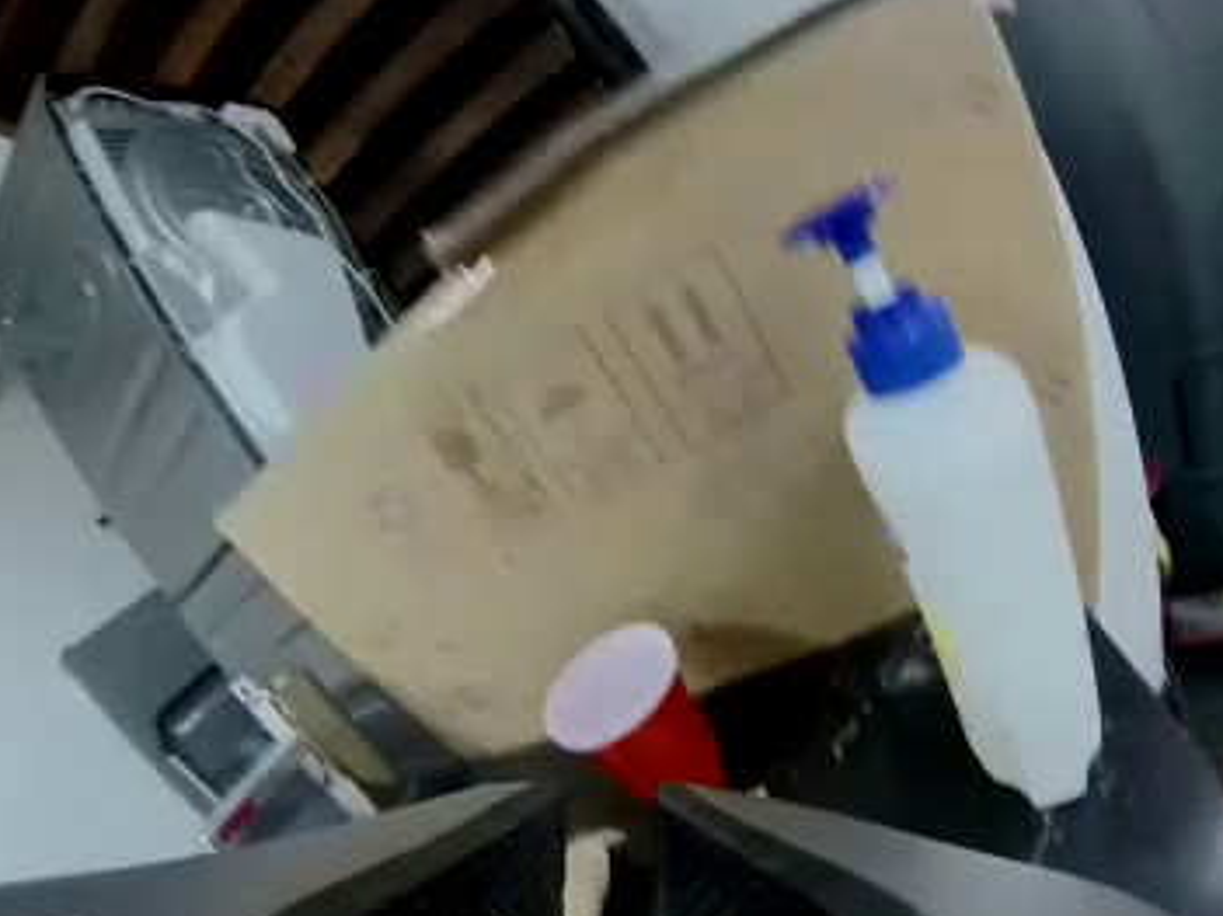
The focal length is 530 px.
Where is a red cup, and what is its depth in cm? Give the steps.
Position in the image: (618, 708)
Endpoints: (570, 751), (691, 697)
Size in the image = √((691 − 570)² + (751 − 697)²) = 133 px
True size ≈ 5.8 cm
Distance = focal length × true size / size in the image = 530 × 5.8 / 133 = 23.1 cm
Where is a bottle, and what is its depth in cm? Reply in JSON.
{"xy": [945, 423], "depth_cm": 11.8}
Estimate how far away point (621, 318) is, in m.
0.20
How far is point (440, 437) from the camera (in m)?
0.24
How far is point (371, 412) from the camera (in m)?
0.24
